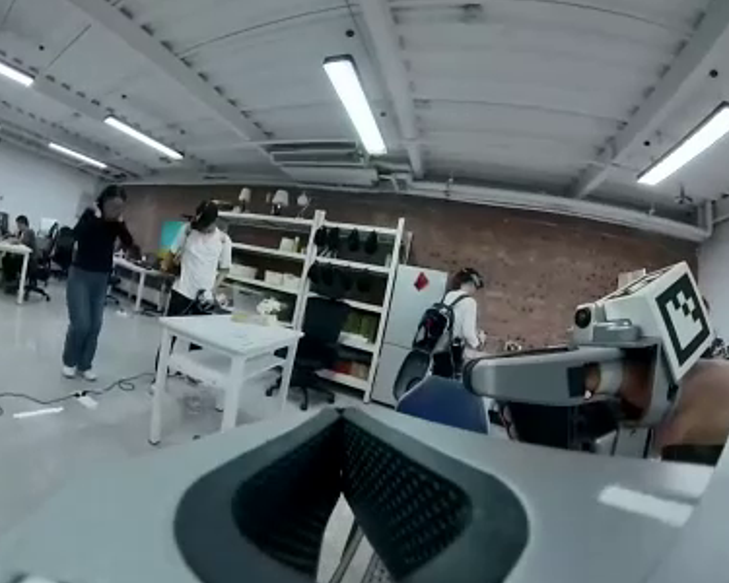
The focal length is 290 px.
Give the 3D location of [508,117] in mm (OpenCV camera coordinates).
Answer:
(1326, -1530, 2240)

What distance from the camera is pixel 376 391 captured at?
309.1cm

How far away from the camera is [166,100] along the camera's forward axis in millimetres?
2541

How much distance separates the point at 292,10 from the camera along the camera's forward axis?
1.410 metres

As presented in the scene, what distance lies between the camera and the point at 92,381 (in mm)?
1713

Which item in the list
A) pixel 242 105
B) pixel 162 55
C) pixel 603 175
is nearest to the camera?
pixel 162 55

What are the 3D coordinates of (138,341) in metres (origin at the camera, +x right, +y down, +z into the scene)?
(-2.698, 0.656, 2.936)

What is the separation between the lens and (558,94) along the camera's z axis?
5.774ft

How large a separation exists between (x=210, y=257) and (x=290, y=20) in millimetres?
1943

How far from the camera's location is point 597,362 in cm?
17.4

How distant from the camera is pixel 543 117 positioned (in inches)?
82.64

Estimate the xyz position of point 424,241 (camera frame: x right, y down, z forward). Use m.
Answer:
(0.769, -0.623, 3.641)

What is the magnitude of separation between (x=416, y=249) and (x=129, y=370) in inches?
134.95

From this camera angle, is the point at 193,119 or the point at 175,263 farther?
the point at 193,119

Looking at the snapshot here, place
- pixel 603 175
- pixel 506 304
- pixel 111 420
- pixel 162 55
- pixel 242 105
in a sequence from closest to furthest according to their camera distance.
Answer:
1. pixel 111 420
2. pixel 162 55
3. pixel 603 175
4. pixel 242 105
5. pixel 506 304

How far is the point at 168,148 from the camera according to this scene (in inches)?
123.45

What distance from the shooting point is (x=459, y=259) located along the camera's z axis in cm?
351.7

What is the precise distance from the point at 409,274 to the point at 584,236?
226.8 cm

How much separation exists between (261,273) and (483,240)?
2.907 meters

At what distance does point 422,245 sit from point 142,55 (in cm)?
357.0

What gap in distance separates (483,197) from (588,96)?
1.603 m

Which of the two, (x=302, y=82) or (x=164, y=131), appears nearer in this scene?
(x=302, y=82)
